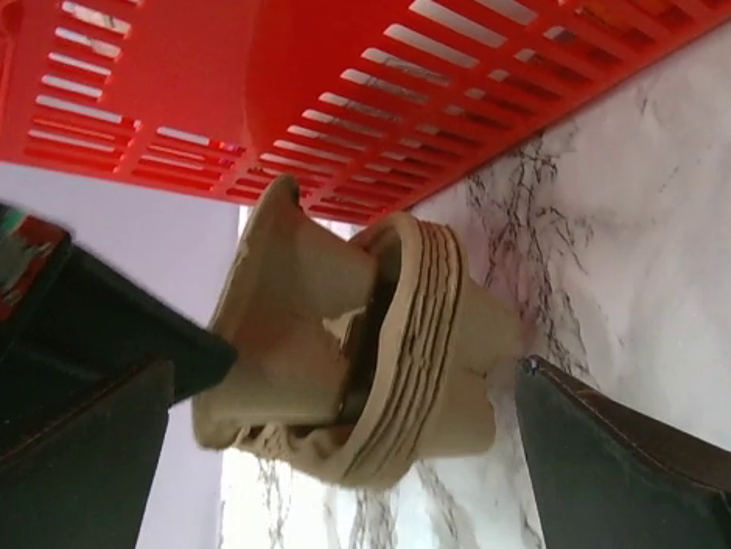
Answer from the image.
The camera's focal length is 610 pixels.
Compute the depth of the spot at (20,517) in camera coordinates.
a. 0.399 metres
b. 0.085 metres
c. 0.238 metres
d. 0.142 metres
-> b. 0.085 metres
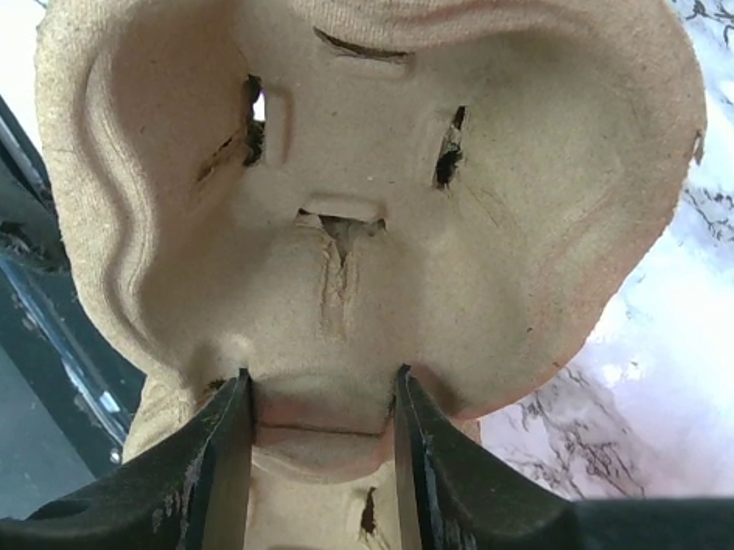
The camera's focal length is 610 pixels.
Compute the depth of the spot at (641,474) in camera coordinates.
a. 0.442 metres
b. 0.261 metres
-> b. 0.261 metres
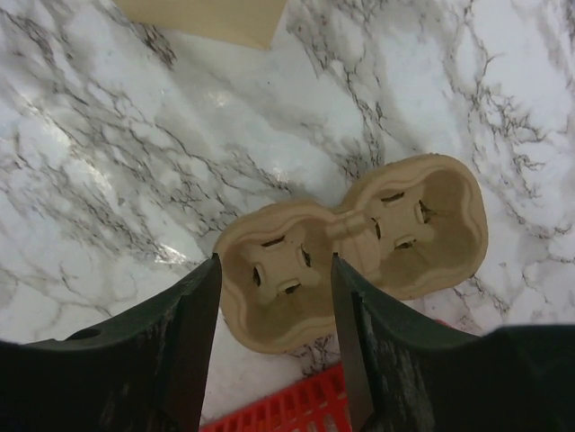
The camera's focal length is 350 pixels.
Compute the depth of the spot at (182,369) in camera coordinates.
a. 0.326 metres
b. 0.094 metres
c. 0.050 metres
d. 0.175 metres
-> b. 0.094 metres
